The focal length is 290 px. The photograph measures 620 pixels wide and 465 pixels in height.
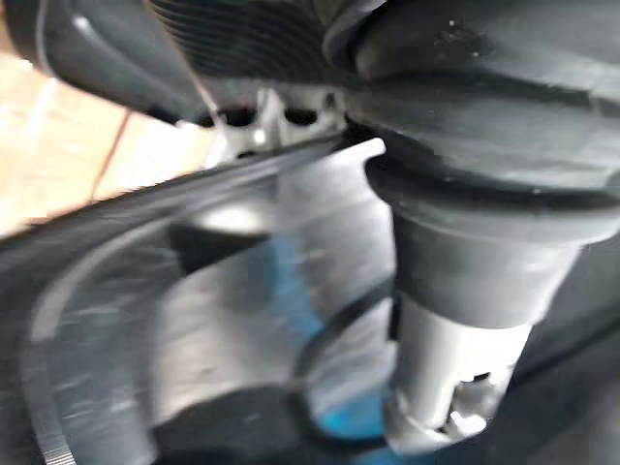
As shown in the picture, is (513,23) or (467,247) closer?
(513,23)

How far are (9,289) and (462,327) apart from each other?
125 mm

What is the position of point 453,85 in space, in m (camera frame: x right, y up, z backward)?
(0.025, 0.029, -0.056)

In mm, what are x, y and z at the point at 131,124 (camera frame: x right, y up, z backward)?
(-231, 144, -362)

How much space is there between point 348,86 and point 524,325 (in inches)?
3.23

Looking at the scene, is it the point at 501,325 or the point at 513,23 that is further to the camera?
the point at 501,325

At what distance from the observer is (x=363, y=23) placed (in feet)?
0.209

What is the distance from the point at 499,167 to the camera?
0.060 meters

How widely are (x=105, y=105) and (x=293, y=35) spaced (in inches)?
13.73

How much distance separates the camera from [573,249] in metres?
0.077

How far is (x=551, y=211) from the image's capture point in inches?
2.56

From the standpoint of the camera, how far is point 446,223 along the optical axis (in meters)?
0.066

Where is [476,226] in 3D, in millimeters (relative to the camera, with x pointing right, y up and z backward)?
(34, 3, -64)

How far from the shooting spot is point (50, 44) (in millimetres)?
223

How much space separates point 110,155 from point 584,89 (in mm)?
435

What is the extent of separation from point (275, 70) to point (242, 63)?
0.043ft

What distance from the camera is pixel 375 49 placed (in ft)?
0.215

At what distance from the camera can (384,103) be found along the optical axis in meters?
0.064

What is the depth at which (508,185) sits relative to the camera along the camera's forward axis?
0.063 metres

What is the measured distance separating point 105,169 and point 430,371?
1.386 ft

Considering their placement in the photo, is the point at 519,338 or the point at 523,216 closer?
the point at 523,216
